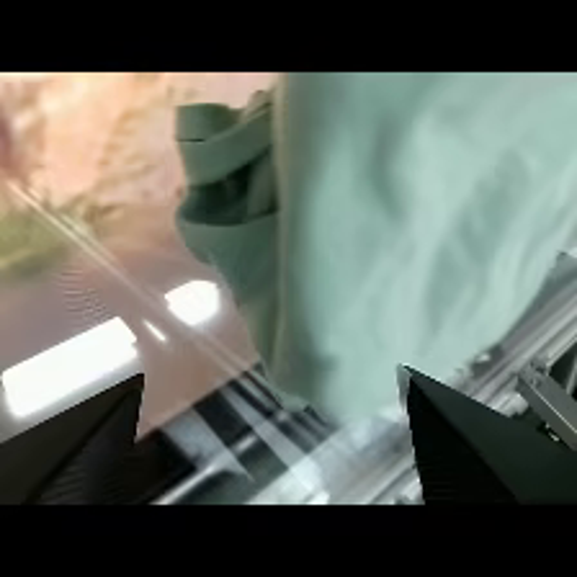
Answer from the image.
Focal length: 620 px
**I want to know how far point x=191, y=482 is from the camera.**
30.3 centimeters

**What distance is point x=307, y=452 from the camera at?**
36.4 centimeters

**What's the range from the camera to point x=336, y=431?**
37.7 centimeters

**Tell me how far into the scene point x=284, y=436 sits, measured from the camera.**
33.9 centimeters

**What depth would a depth sensor at the camera report for point x=555, y=431?**
49.7 centimeters

**depth from camera for point x=524, y=346**
54.9 centimeters

